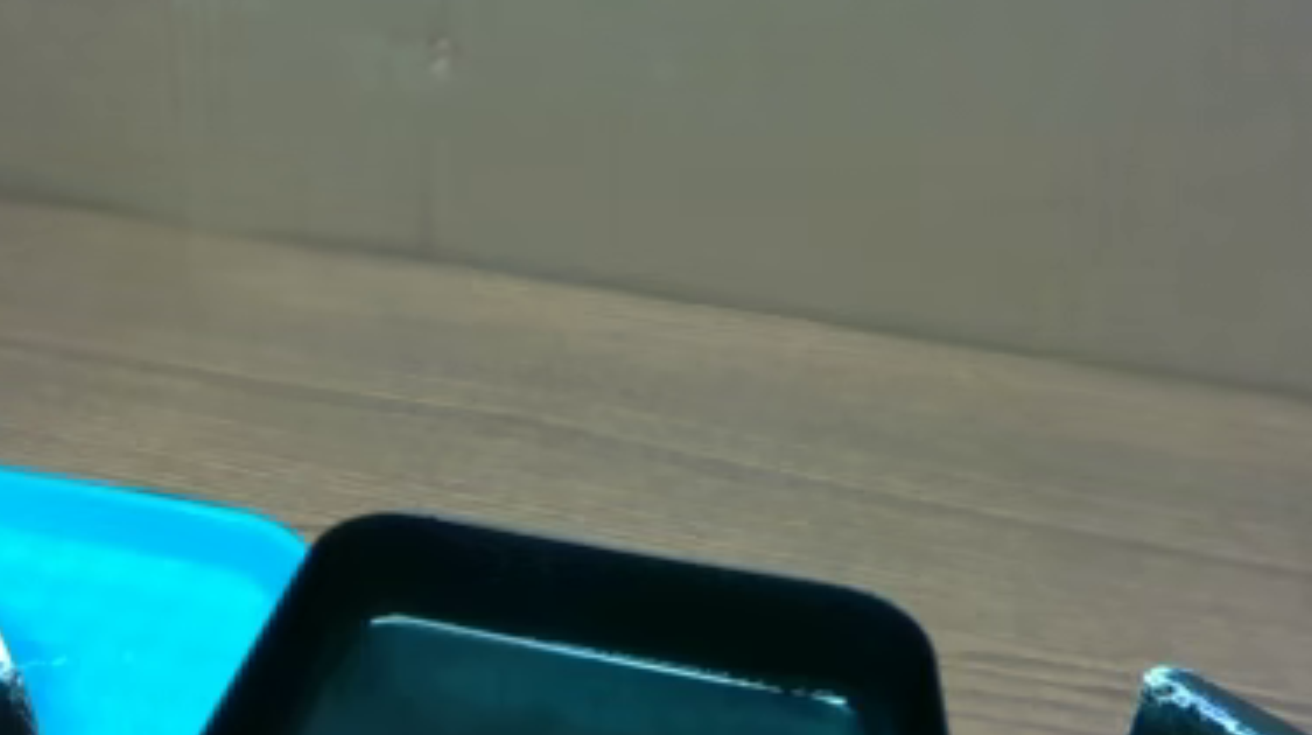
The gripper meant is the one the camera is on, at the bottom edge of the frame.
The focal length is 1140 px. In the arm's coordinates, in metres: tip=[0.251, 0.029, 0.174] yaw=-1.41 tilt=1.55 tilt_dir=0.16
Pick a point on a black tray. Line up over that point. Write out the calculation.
Black tray: pixel (621, 593)
Going straight down, the gripper lands: below the picture
Gap right in the picture ≈ 0.029 m
Gap up in the picture ≈ 0.215 m
Picture right, in the arm's axes = (cos(yaw), sin(yaw)) = (cos(-1.41), sin(-1.41)) = (0.160, -0.987)
Picture up, in the arm's axes = (-sin(yaw), cos(yaw)) = (0.987, 0.160)
Move = gap right × picture right + gap up × picture up = 0.029 × (0.160, -0.987) + 0.215 × (0.987, 0.160) = (0.217, 0.006) m
Target = tip + move = (0.251, 0.029) + (0.217, 0.006) = (0.468, 0.035) m
Length of the move = √(0.217² + 0.006²) = 0.217 m
Lined up before moving (within 0.02 m)? 0.217 ≥ 0.02, so no
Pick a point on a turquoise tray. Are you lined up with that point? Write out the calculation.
Turquoise tray: pixel (131, 617)
Going straight down, the gripper lands: below the picture
Gap right in the picture ≈ -0.126 m
Gap up in the picture ≈ 0.214 m
Picture right, in the arm's axes = (cos(yaw), sin(yaw)) = (cos(-1.41), sin(-1.41)) = (0.160, -0.987)
Picture up, in the arm's axes = (-sin(yaw), cos(yaw)) = (0.987, 0.160)
Move = gap right × picture right + gap up × picture up = -0.126 × (0.160, -0.987) + 0.214 × (0.987, 0.160) = (0.191, 0.159) m
Target = tip + move = (0.251, 0.029) + (0.191, 0.159) = (0.442, 0.188) m
Length of the move = √(0.191² + 0.159²) = 0.249 m
Lined up (within 0.02 m)? 0.249 ≥ 0.02, so no
